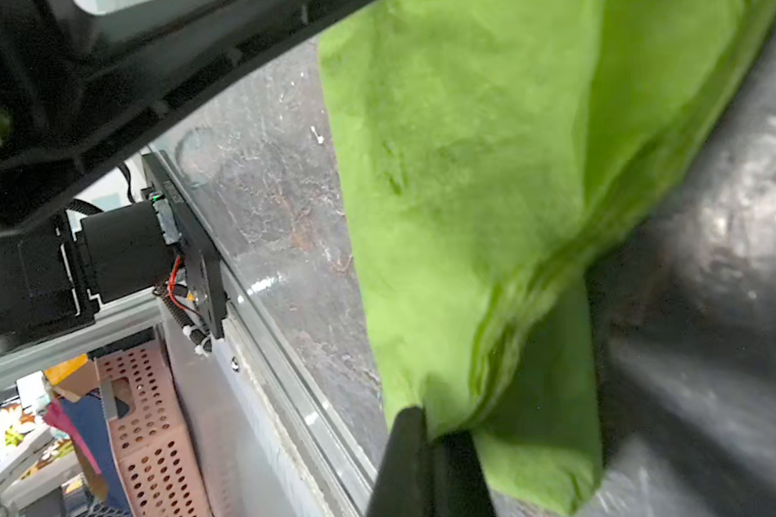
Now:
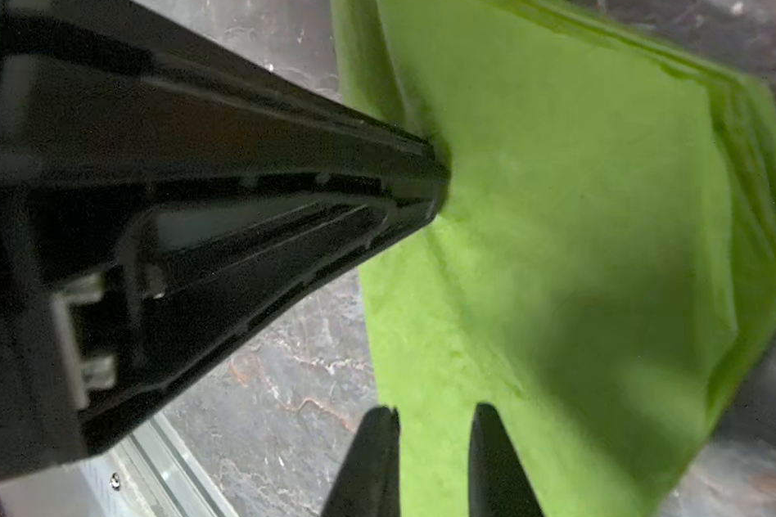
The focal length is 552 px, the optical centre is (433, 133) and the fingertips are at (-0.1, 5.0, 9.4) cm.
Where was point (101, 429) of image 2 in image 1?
[0, 191]
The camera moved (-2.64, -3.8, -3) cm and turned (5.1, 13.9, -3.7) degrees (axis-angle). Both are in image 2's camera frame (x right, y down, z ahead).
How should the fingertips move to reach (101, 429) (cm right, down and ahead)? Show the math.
In image 1: (0, 191)
Lens distortion: small
Corrected for the turn = (0, 191) rotated by (-5.1, -13.9, 3.7) degrees = (-289, 223)
Disparity in x = -289 - 101 = -390 px
Pixels from centre = -289 - 433 = -722 px
Depth = (focal length * move right - pixels from centre * move ahead) / disparity = (552 * (-2.64) - (-722) * (-3)) / (-390) = (-1457.28 - 2166) / (-390) = -3623.28 / (-390) = 9.3 cm
Right of the camera ~ -5.6 cm
Down from the camera ~ 4.7 cm
From the fingertips = (right, down, depth) - fingertips = (-5.6, 4.7, 9.3) - (-0.1, 5.0, 9.4) = (-5.5, -0.3, -0.1) cm
Is that point where the fingertips would close? no
